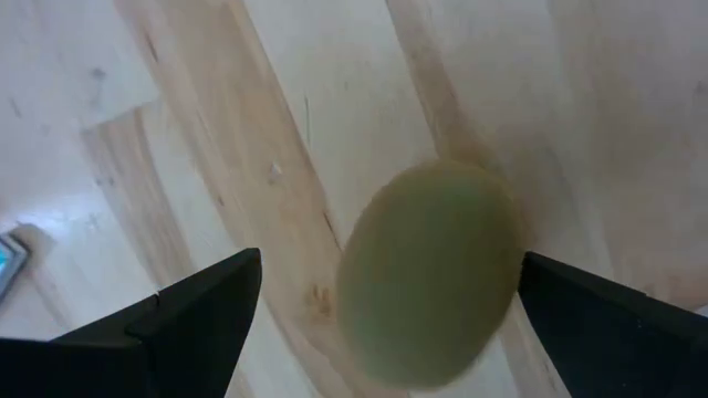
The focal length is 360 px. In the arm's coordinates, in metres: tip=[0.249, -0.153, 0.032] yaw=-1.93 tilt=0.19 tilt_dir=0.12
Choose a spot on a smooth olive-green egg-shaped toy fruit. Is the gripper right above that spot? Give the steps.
Smooth olive-green egg-shaped toy fruit: at (429, 271)
Going straight down, the gripper lands at: (390, 264)
Offset right in the picture ~ 0.011 m
Offset up in the picture ~ 0.002 m
Picture right, in the arm's axes = (cos(yaw), sin(yaw)) = (cos(-1.93), sin(-1.93)) = (-0.352, -0.936)
Picture up, in the arm's axes = (-sin(yaw), cos(yaw)) = (0.936, -0.352)
Move = offset right * picture right + offset up * picture up = 0.011 * (-0.352, -0.936) + 0.002 * (0.936, -0.352) = (-0.002, -0.011) m
Target = tip + move = (0.249, -0.153) + (-0.002, -0.011) = (0.247, -0.164) m
Length of the move = sqrt((-0.002)**2 + (-0.011)**2) = 0.011 m
Lined up (within 0.02 m)? 0.011 < 0.02, so yes
